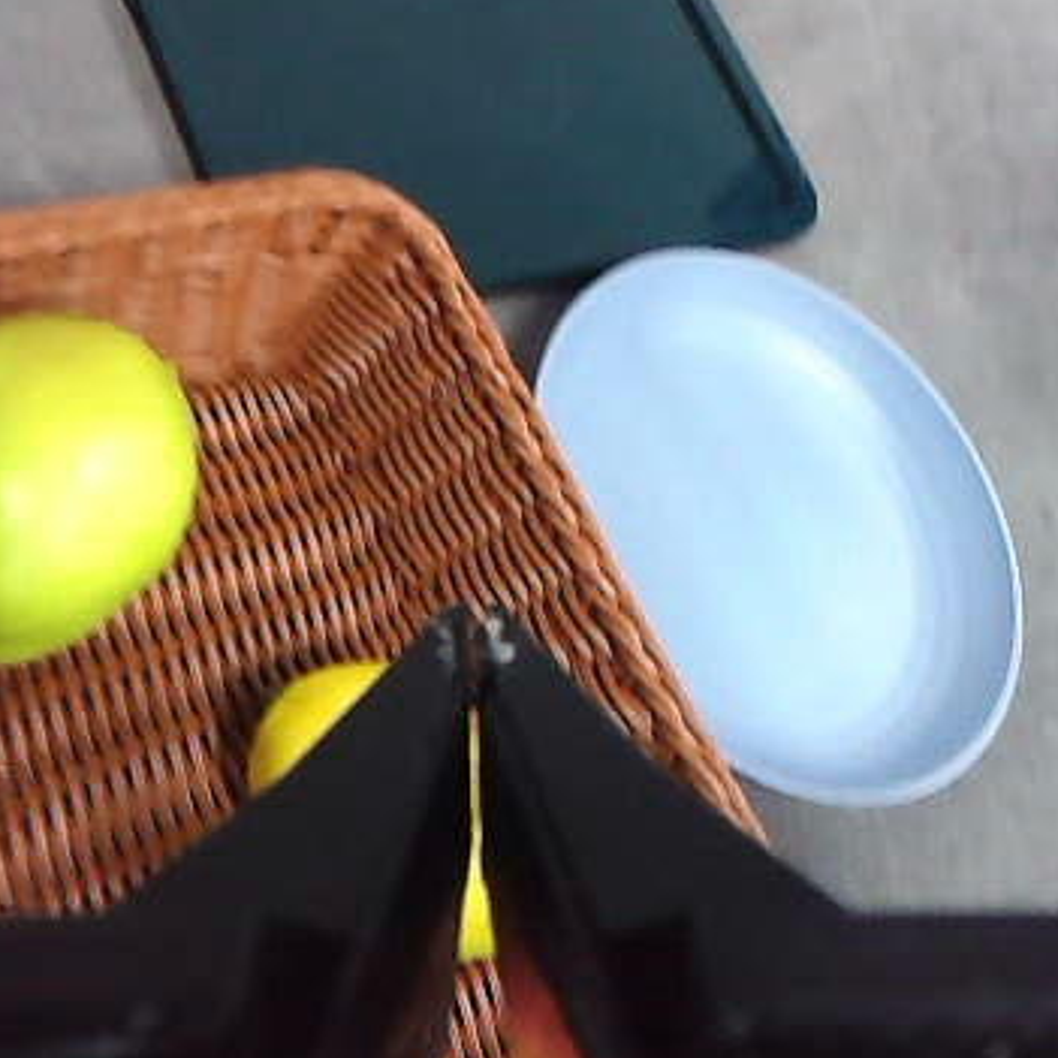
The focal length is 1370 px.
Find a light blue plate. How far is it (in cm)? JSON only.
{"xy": [797, 507], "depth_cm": 50.3}
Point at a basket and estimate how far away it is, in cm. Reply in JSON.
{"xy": [387, 480], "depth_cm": 40.4}
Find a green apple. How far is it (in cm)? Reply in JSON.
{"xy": [25, 471], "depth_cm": 28.8}
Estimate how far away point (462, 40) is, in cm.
53.6
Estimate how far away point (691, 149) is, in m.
0.57
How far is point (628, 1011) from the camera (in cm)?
6.8
